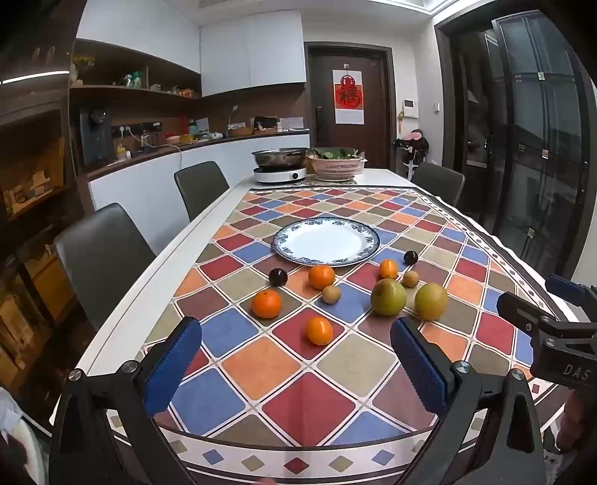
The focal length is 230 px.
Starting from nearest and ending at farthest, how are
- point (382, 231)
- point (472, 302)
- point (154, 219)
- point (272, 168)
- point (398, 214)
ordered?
point (472, 302) < point (382, 231) < point (398, 214) < point (272, 168) < point (154, 219)

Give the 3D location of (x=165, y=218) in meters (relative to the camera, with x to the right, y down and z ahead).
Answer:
(-0.774, -0.207, 1.195)

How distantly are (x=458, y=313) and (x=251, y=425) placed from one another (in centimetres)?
30.6

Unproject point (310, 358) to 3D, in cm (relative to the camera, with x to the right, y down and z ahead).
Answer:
(1.6, 11.8, 23.9)

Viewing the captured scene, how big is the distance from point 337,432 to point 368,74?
2914 millimetres

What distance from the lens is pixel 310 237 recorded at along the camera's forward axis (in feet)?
1.62

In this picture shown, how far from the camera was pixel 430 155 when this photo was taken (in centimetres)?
188.6

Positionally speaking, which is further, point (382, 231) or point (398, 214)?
point (398, 214)

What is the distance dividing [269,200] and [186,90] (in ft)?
6.22

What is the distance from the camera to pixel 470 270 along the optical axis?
349 mm

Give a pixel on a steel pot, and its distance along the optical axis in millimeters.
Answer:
(280,164), 947 millimeters

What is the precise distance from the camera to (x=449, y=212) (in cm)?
62.6

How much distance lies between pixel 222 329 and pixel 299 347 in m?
0.11

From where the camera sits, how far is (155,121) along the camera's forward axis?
145.4cm

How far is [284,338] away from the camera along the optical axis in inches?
10.50

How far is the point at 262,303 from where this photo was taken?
0.940 feet

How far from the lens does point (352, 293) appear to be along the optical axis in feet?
1.09

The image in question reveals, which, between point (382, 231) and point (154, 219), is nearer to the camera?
point (382, 231)
